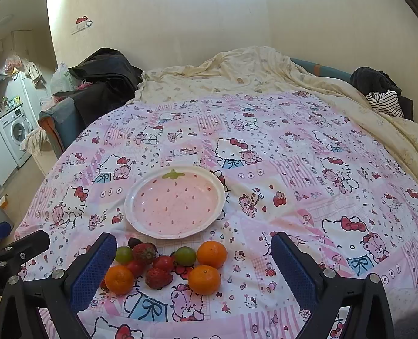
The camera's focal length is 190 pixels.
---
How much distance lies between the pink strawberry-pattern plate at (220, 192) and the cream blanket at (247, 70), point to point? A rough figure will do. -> 1.25m
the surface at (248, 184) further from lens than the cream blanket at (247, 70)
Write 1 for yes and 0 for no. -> 0
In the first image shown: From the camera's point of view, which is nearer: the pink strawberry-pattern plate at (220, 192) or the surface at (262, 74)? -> the pink strawberry-pattern plate at (220, 192)
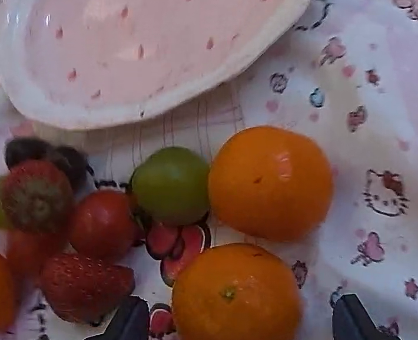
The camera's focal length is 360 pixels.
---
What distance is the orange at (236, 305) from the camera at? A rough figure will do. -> 0.10m
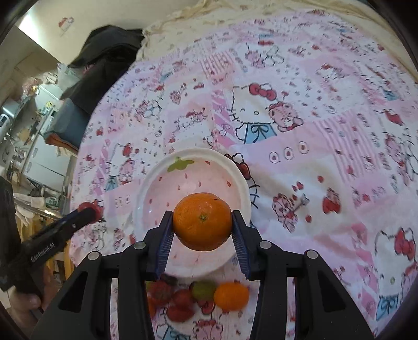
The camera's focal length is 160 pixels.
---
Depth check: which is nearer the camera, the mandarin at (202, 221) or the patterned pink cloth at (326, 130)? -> the mandarin
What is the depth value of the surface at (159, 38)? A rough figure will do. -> 0.74m
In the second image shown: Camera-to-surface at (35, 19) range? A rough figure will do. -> 0.21m
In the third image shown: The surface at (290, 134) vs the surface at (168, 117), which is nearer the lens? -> the surface at (290, 134)
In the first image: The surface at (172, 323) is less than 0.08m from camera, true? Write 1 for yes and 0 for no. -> 0
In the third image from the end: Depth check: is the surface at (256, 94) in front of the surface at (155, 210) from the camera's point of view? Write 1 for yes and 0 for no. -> 0
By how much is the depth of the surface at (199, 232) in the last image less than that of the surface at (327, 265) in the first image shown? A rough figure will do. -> 0.10m
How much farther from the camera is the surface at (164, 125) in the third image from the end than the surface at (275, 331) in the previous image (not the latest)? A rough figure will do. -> 0.54m
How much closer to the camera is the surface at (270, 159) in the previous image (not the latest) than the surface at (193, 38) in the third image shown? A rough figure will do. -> 0.43m
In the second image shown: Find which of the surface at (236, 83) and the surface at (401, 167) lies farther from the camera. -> the surface at (236, 83)
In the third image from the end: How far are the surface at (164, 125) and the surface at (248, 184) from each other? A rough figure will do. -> 0.40m
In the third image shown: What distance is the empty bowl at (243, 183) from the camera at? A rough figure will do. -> 0.21m
